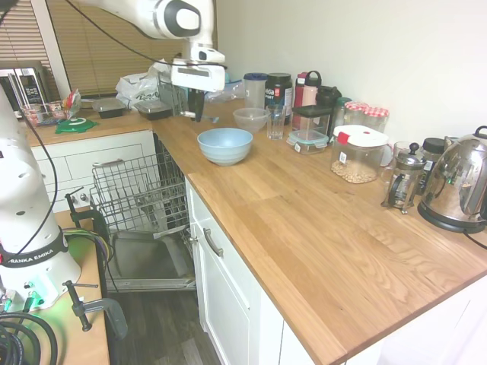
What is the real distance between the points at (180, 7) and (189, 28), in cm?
5.2
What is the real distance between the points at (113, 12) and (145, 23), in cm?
8.0
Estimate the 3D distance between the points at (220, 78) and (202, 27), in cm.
14.1
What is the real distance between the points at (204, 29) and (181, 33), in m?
0.08
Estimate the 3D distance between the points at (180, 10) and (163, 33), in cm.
7.8
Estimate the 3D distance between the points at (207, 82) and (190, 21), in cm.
15.8
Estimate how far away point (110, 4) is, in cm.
71.2
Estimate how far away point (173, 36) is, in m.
0.77
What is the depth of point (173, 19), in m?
0.73
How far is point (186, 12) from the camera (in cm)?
74.3
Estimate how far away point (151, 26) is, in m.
0.78
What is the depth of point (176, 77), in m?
0.93
